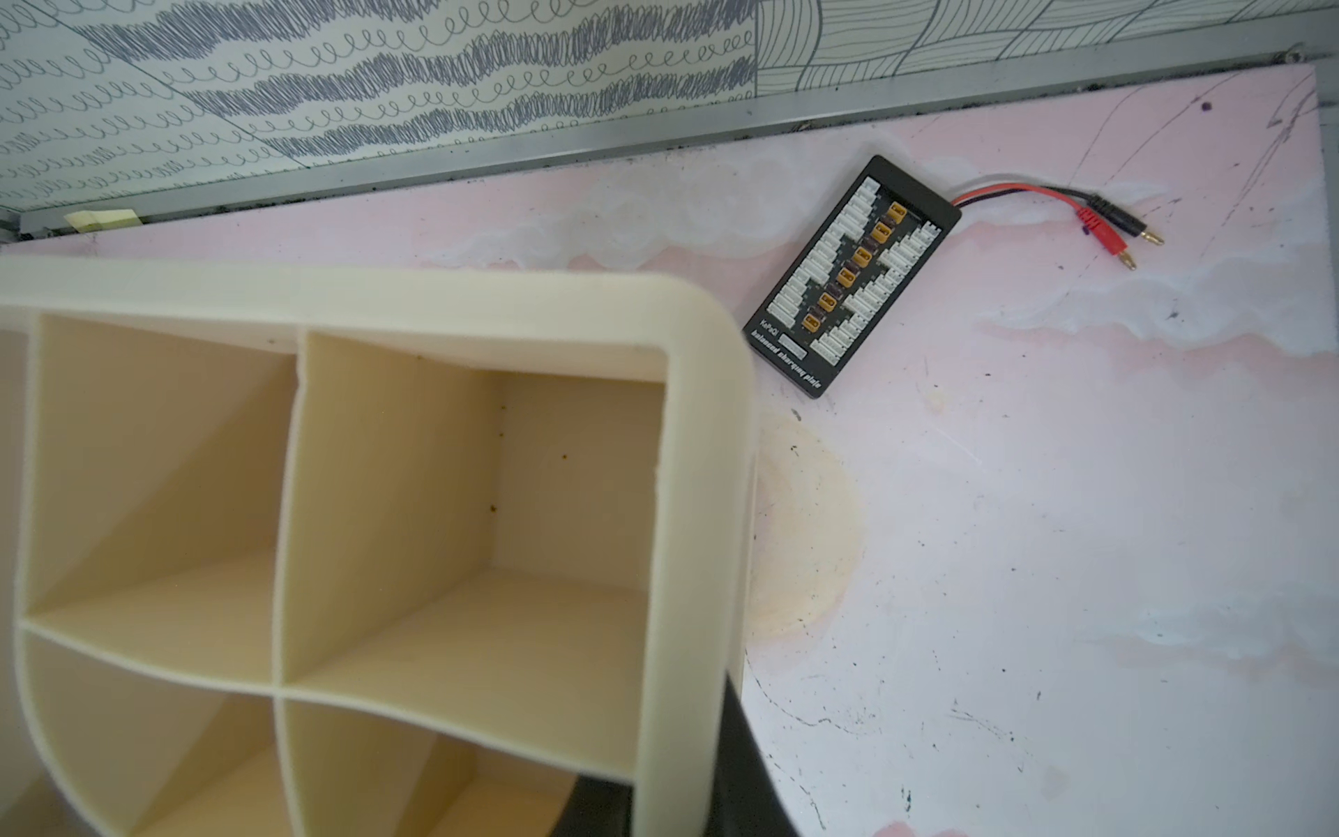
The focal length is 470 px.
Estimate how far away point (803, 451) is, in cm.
32.8
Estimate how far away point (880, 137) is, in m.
0.33
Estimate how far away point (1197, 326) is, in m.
0.29
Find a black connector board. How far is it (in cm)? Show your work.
Position in the image: (886, 228)
Endpoints: (807, 243), (889, 306)
Size in pixels = √((889 - 807)² + (306 - 243)²) = 103 px
Physical size ≈ 6.6 cm
Depth = focal length × physical size / size in pixels = 470 × 6.6 / 103 = 30.1 cm
